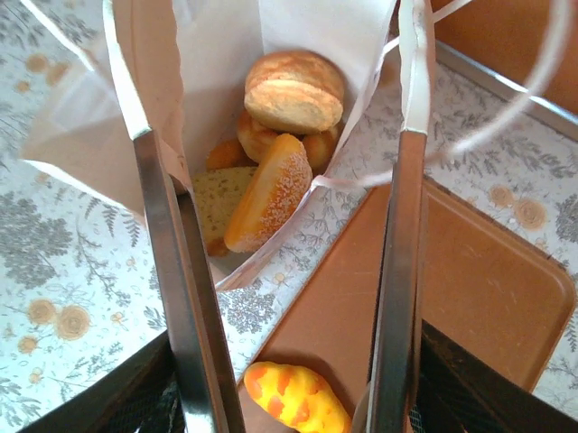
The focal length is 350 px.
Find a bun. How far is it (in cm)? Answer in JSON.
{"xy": [293, 87], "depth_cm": 28.4}
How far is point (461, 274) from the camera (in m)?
0.414
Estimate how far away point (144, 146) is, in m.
0.091
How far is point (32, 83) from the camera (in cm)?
46.8
